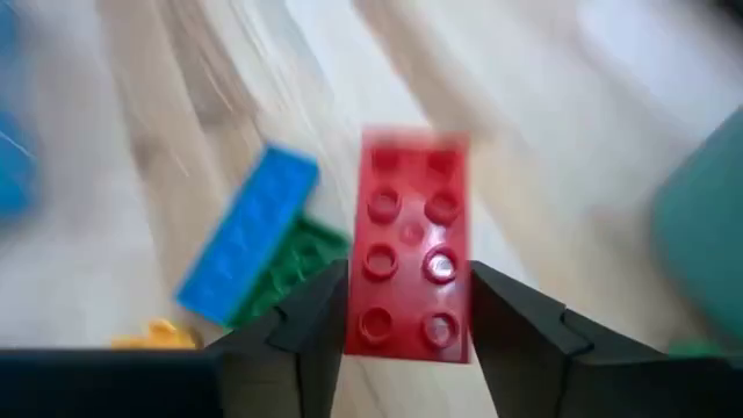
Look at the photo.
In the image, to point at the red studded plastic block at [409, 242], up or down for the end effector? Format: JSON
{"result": "up"}
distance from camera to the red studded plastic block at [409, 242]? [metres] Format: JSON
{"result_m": 0.104}
